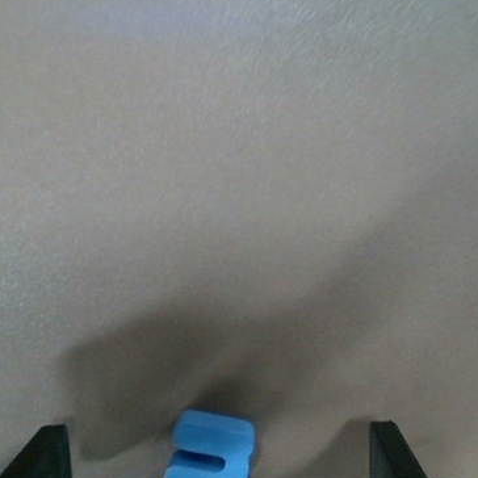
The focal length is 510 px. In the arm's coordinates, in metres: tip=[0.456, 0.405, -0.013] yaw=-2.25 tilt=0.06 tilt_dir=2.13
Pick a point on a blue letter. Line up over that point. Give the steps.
Blue letter: at (209, 473)
Spot straight below the gripper: (220, 430)
Error right in the picture ≈ -0.002 m
Error up in the picture ≈ -0.005 m
Picture right, in the arm's axes = (cos(yaw), sin(yaw)) = (cos(-2.25), sin(-2.25)) = (-0.628, -0.778)
Picture up, in the arm's axes = (-sin(yaw), cos(yaw)) = (0.778, -0.628)
Move = error right × picture right + error up × picture up = -0.002 × (-0.628, -0.778) + (-0.005) × (0.778, -0.628) = (-0.003, 0.005) m
Goal = tip + move = (0.456, 0.405) + (-0.003, 0.005) = (0.453, 0.410) m
Length of the move = √((-0.003)² + 0.005²) = 0.006 m
Already lined up (within 0.02 m)? 0.006 < 0.02, so yes
